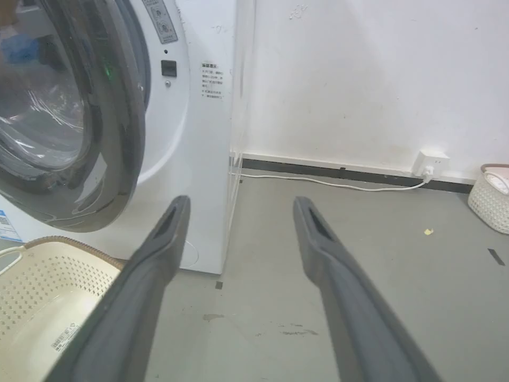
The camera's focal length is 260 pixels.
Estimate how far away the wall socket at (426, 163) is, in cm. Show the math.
Actual size ≈ 11.8 cm
Opposite edges: (415, 161), (447, 167)
Apparent size = sqrt((447 - 415)^2 + (167 - 161)^2) = 33 px
Distance = focal length * actual size / apparent size = 260 * 11.8 / 33 = 93.0 cm
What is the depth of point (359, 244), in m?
0.773
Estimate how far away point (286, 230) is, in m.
0.806
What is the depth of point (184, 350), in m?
0.520
